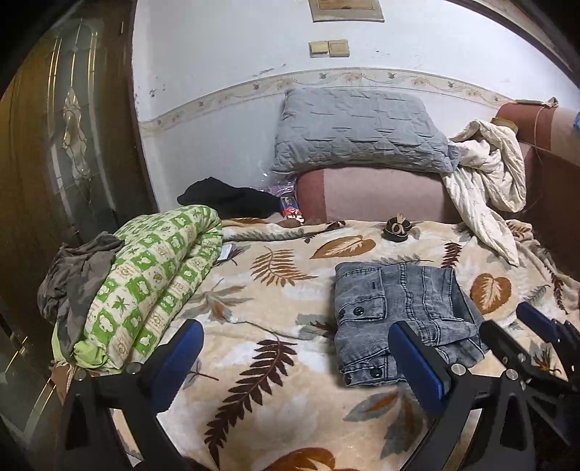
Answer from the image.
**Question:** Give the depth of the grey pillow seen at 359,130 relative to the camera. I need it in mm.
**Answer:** 597 millimetres from the camera.

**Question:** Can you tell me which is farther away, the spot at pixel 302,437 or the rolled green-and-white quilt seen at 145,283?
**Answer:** It's the rolled green-and-white quilt seen at 145,283.

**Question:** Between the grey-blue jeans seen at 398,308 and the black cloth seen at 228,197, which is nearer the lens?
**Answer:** Looks like the grey-blue jeans.

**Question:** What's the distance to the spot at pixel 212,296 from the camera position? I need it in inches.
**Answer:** The spot at pixel 212,296 sits about 16.2 inches away.

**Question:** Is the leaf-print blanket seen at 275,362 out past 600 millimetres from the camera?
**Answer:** No.

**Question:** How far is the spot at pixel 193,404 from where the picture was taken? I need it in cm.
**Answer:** The spot at pixel 193,404 sits about 22.1 centimetres away.

